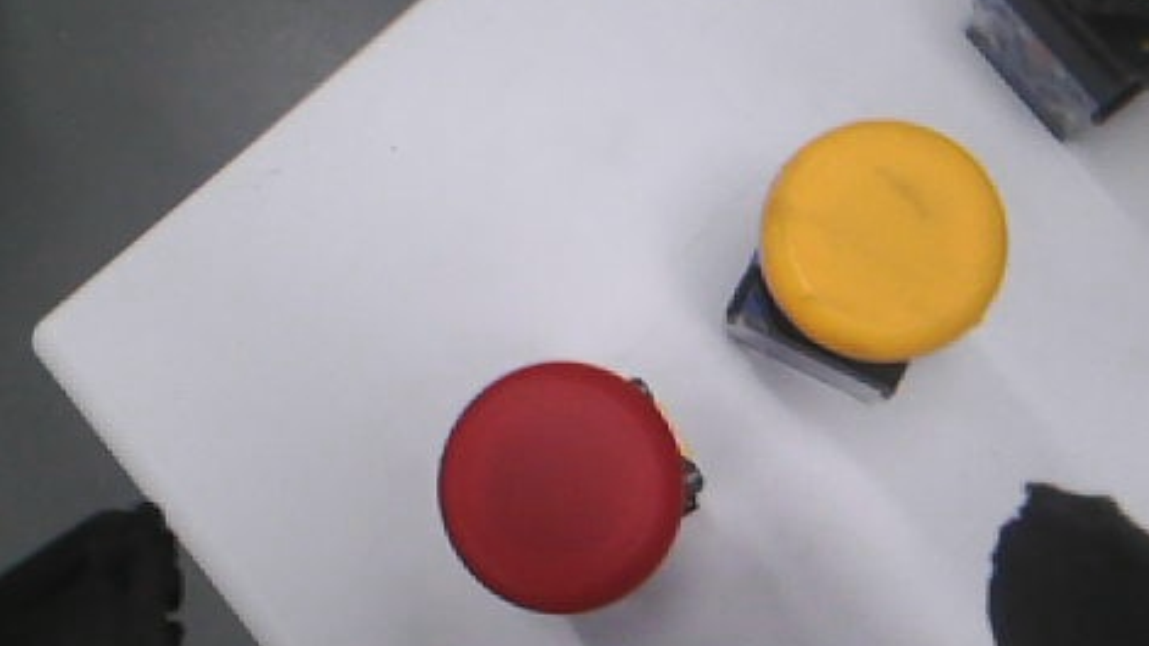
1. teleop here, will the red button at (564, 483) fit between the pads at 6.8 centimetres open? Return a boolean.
true
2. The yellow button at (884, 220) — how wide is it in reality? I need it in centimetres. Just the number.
3.7
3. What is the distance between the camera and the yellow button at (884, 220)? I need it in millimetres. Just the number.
186
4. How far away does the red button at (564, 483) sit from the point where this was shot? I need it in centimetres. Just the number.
18.2
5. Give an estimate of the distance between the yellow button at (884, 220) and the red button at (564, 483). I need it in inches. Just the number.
2.5
